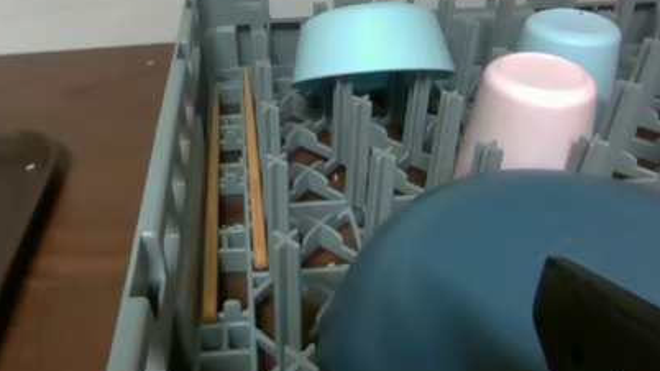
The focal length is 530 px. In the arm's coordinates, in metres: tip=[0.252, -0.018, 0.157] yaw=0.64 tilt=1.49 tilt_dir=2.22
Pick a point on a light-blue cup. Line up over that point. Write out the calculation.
Light-blue cup: pixel (570, 33)
Spot straight below the gripper: below the picture
Offset right in the picture: about 0.185 m
Offset up in the picture: about 0.246 m
Picture right, in the arm's axes = (cos(yaw), sin(yaw)) = (cos(0.64), sin(0.64)) = (0.802, 0.597)
Picture up, in the arm's axes = (-sin(yaw), cos(yaw)) = (-0.597, 0.802)
Move = offset right * picture right + offset up * picture up = 0.185 * (0.802, 0.597) + 0.246 * (-0.597, 0.802) = (0.002, 0.308) m
New position = tip + move = (0.252, -0.018) + (0.002, 0.308) = (0.254, 0.290) m
Length of the move = sqrt(0.002^2 + 0.308^2) = 0.308 m
Lined up to begin with (within 0.02 m)? 0.308 >= 0.02, so no
